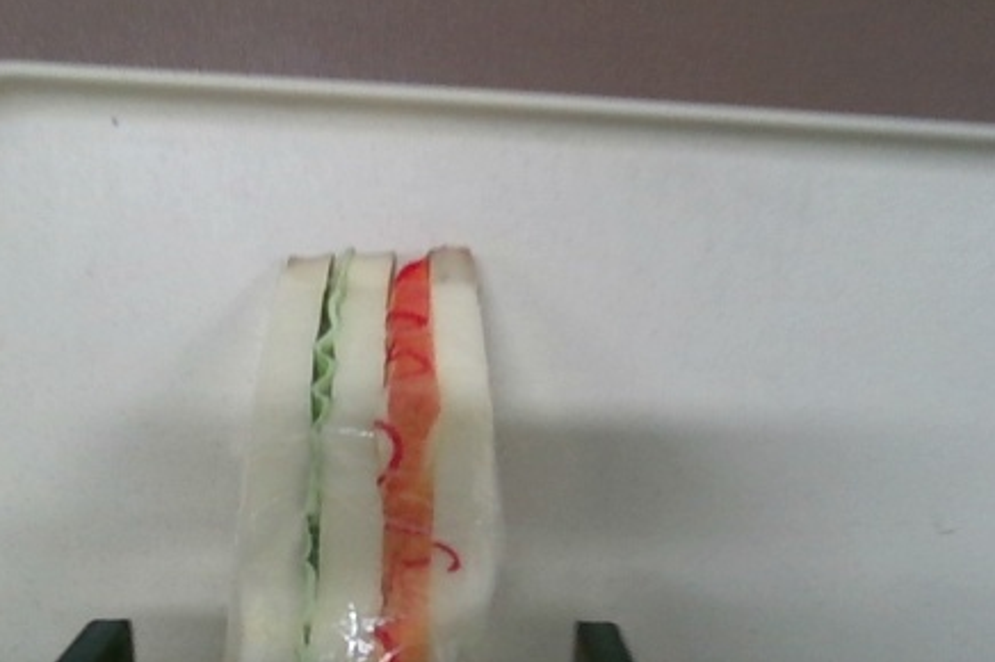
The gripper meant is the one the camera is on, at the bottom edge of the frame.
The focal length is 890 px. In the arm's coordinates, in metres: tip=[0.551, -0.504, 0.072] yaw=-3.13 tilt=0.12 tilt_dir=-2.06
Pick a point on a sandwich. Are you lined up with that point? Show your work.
Sandwich: at (377, 535)
Spot straight below the gripper: (360, 647)
Offset right in the image ~ 0.003 m
Offset up in the image ~ 0.020 m
Image right, in the arm's axes = (cos(yaw), sin(yaw)) = (cos(-3.13), sin(-3.13)) = (-1.000, -0.012)
Image up, in the arm's axes = (-sin(yaw), cos(yaw)) = (0.012, -1.000)
Move = offset right * image right + offset up * image up = 0.003 * (-1.000, -0.012) + 0.020 * (0.012, -1.000) = (-0.003, -0.020) m
Target = tip + move = (0.551, -0.504) + (-0.003, -0.020) = (0.548, -0.524) m
Distance to move = sqrt((-0.003)**2 + (-0.020)**2) = 0.02022 m
Lined up (within 0.02 m)? 0.02022 >= 0.02, so no
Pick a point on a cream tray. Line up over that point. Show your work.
Cream tray: at (831, 354)
Spot straight below the gripper: (360, 647)
Offset right in the image ~ 0.126 m
Offset up in the image ~ 0.049 m
Image right, in the arm's axes = (cos(yaw), sin(yaw)) = (cos(-3.13), sin(-3.13)) = (-1.000, -0.012)
Image up, in the arm's axes = (-sin(yaw), cos(yaw)) = (0.012, -1.000)
Move = offset right * image right + offset up * image up = 0.126 * (-1.000, -0.012) + 0.049 * (0.012, -1.000) = (-0.125, -0.051) m
Target = tip + move = (0.551, -0.504) + (-0.125, -0.051) = (0.426, -0.555) m
Distance to move = sqrt((-0.125)**2 + (-0.051)**2) = 0.135 m
Lined up to begin with (within 0.02 m)? 0.135 >= 0.02, so no
